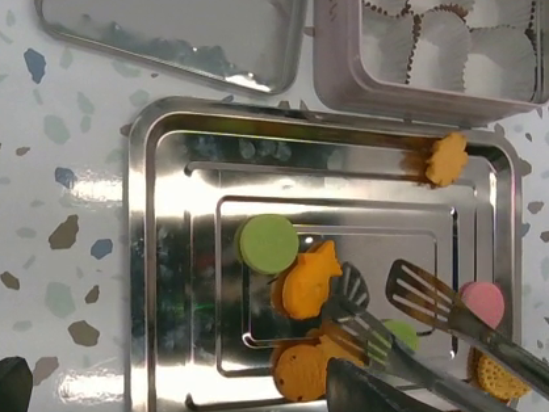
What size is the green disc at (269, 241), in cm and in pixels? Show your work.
True span: about 4.3 cm
Edge pixels: (269, 214), (269, 273)
Span in the image = 273 - 214 = 59 px
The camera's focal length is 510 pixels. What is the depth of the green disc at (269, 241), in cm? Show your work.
Depth = focal length * true span / span in the image = 510 * 4.3 / 59 = 37.2 cm
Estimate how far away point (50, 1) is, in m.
0.325
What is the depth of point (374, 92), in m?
0.354
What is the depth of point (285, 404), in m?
0.386
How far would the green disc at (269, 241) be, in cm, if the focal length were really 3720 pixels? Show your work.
Depth = focal length * true span / span in the image = 3720 * 4.3 / 59 = 271.1 cm
